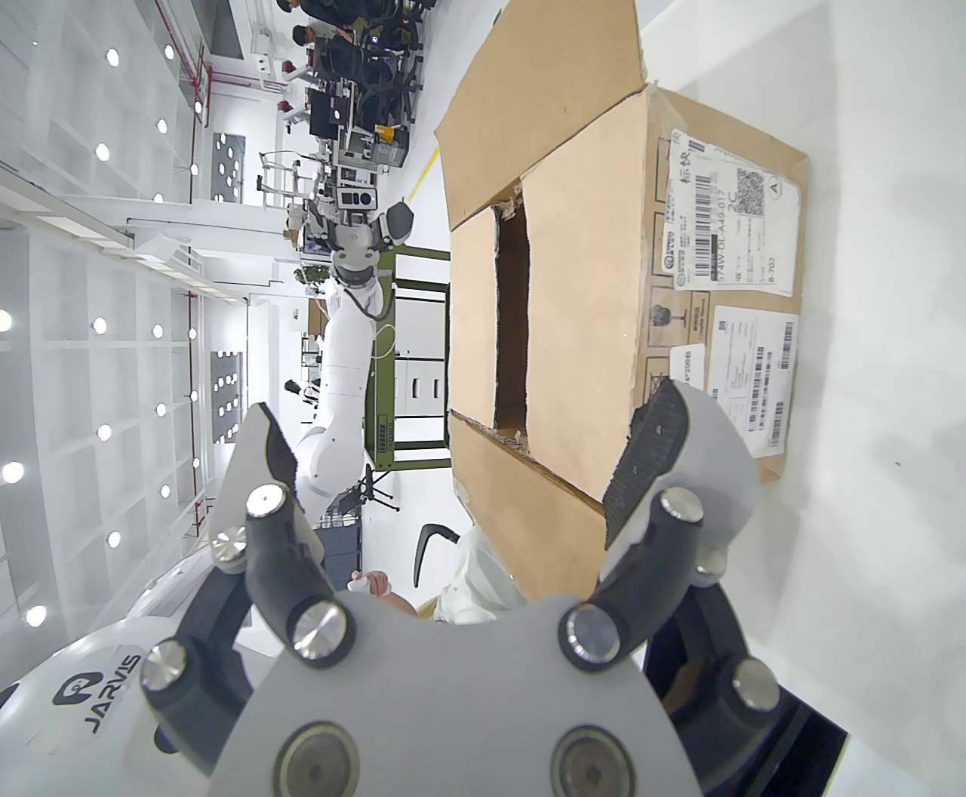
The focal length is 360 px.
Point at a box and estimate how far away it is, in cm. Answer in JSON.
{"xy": [571, 308], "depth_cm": 24.3}
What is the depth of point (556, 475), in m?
0.27
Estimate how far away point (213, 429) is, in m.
6.60
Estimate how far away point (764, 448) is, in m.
0.24
